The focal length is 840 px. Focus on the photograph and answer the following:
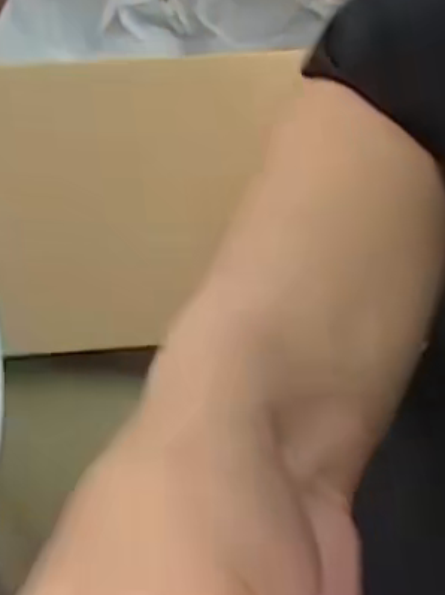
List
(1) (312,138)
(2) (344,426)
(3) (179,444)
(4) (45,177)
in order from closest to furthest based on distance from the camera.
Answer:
(3) (179,444) → (2) (344,426) → (1) (312,138) → (4) (45,177)

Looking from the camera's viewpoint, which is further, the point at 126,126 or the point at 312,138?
the point at 126,126

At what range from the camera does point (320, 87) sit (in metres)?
0.334

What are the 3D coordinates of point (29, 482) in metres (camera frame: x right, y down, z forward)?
(-0.103, 0.097, 0.448)

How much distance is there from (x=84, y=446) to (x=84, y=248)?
0.134 meters

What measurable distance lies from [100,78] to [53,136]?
45 millimetres

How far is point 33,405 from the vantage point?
18.07 inches

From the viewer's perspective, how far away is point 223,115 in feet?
1.606

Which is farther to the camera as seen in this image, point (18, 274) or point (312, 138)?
point (18, 274)

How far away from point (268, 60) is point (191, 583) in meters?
0.416

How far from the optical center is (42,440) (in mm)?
456

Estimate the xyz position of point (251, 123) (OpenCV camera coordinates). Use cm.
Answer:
(1.7, -10.2, 48.9)

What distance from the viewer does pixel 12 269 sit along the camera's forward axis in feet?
1.763

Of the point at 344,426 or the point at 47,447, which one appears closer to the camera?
the point at 344,426

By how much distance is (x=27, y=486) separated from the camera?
1.468ft

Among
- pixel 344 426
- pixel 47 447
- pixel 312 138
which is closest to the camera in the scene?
pixel 344 426

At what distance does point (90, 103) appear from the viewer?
486 millimetres

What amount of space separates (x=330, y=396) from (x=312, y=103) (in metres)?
0.169

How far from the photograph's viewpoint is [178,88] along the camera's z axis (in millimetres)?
486

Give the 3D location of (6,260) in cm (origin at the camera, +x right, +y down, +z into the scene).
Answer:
(-13.9, -2.4, 53.4)

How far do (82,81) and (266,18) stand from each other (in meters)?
0.483

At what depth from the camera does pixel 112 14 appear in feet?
2.867

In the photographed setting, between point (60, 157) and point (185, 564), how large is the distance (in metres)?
0.402
